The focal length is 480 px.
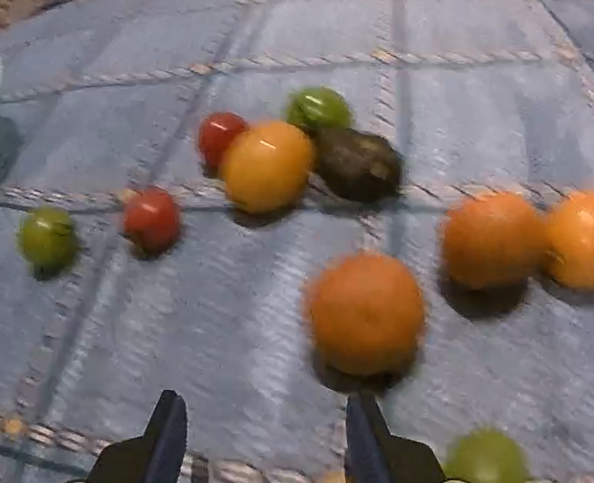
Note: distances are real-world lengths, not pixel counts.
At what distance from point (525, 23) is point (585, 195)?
224 mm

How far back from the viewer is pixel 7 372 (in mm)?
173

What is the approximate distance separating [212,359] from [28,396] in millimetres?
81

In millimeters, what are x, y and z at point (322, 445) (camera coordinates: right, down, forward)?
(9, 64, 141)

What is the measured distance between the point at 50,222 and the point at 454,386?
186 mm

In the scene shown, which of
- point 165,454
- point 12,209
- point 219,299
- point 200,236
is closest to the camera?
point 165,454

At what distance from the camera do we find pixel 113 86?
326 millimetres

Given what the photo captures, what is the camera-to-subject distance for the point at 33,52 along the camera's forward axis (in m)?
0.417

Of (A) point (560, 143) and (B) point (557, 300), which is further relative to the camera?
(A) point (560, 143)

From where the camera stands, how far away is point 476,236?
15.0 cm

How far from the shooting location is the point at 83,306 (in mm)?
192

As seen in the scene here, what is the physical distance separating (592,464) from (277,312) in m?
0.126

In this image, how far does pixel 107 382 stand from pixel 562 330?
0.561 ft

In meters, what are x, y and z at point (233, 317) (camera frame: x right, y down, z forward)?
(-0.024, 0.029, 0.179)

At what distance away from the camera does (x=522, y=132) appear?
0.744 feet

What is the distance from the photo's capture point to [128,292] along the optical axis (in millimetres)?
195

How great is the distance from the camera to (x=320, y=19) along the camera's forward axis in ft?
1.159

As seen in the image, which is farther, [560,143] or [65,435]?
[560,143]

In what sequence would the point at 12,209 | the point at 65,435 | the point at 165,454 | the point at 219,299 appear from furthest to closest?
the point at 12,209, the point at 219,299, the point at 65,435, the point at 165,454

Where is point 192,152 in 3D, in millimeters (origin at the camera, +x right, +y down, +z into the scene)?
(-57, -49, 255)

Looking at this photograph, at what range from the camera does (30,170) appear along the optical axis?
0.886 feet

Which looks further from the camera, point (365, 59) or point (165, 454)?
point (365, 59)

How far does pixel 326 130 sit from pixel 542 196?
10.3cm
